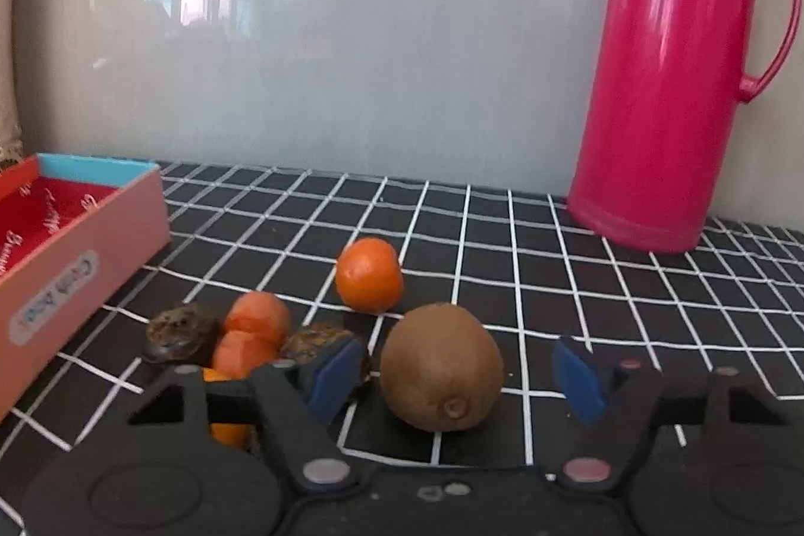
Operator: Suppose scene points in front of the lens get negative z values. Which object's z is the minimum of the two, the brown kiwi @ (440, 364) or the tall pink thermos jug?
Robot: the tall pink thermos jug
Operator: Which of the brown kiwi or the tall pink thermos jug could a straight wire from the camera reach only using the longer length?
Robot: the tall pink thermos jug
Operator: If the photo were rotated 180 degrees, which side would the tall pink thermos jug end up on, left or right?
Robot: left
